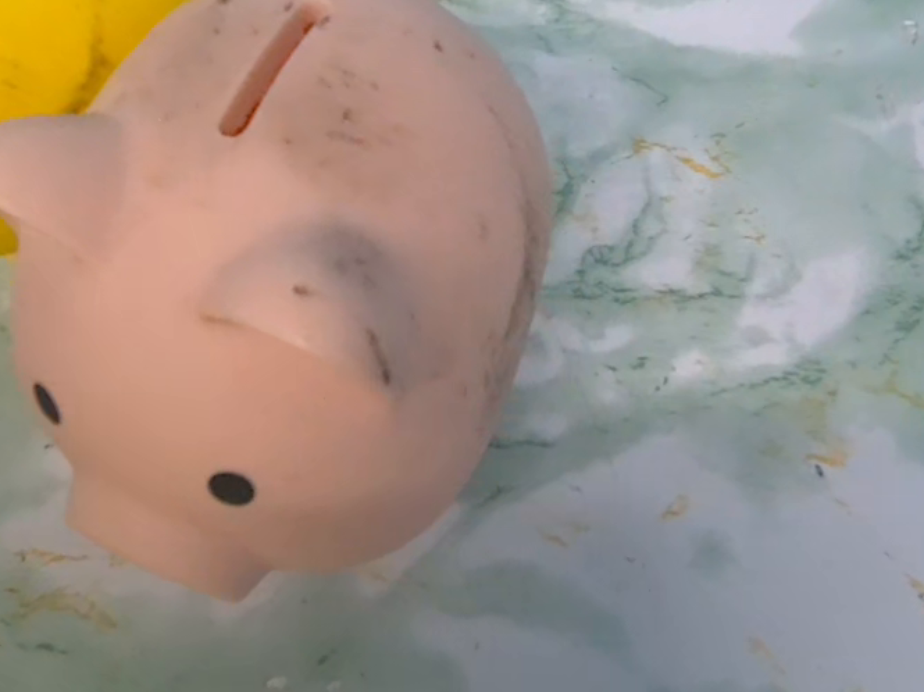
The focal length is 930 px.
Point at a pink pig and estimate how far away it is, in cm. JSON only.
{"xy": [281, 221], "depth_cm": 14.6}
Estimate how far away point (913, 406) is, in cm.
22.5
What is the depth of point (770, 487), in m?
0.218
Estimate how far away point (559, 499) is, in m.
0.220
